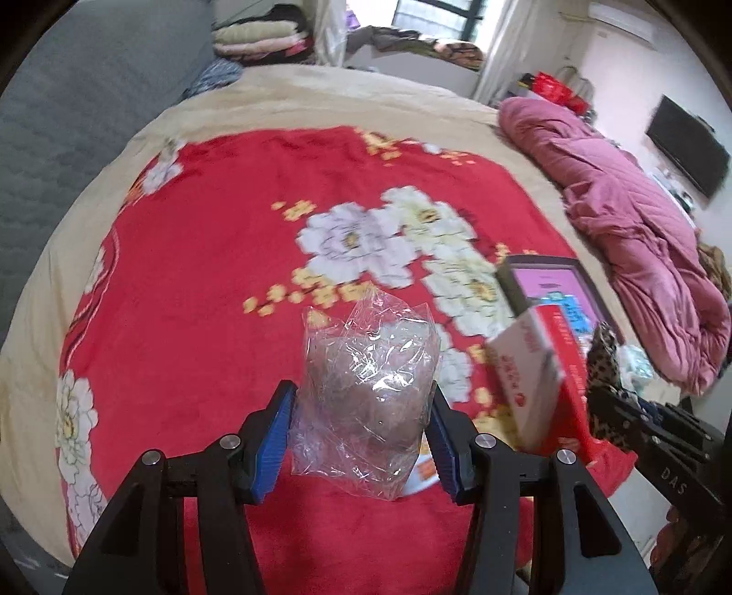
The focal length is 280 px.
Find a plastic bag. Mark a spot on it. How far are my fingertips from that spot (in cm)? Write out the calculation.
Where the fingertips would meet: pixel (360, 386), depth: about 13.1 cm
Plastic bag: pixel (364, 395), depth: about 8.9 cm
Ahead = object depth - fingertip depth = 8.9 - 13.1 = -4.2 cm
Right of the fingertips: about 0.1 cm
Down from the fingertips: about -0.8 cm
Total distance = sqrt(ahead^2 + right^2 + down^2) = sqrt((-4.2)^2 + 0.1^2 + (-0.8)^2) = 4.3 cm
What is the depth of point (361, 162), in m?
0.480
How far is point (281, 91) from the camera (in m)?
0.747
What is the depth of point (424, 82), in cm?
207.1
